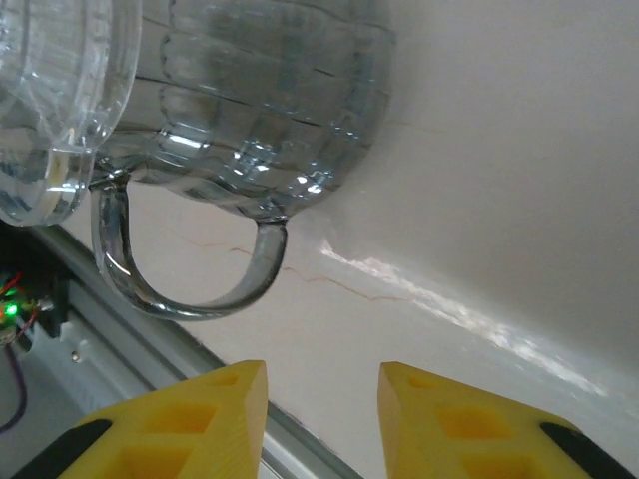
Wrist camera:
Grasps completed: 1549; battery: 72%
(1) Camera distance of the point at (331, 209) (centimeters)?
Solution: approx. 16 centimeters
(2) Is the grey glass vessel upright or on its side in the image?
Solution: It appears on its side in the image.
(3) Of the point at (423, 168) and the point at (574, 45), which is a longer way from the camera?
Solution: the point at (423, 168)
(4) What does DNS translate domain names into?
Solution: IP addresses
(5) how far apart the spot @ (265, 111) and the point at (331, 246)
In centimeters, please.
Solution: approx. 7 centimeters
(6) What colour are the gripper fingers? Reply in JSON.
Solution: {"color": "yellow"}
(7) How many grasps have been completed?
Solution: 1549 grasps have been completed.
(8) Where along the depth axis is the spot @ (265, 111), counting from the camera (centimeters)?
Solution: approx. 10 centimeters
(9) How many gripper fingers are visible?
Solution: Two fingers
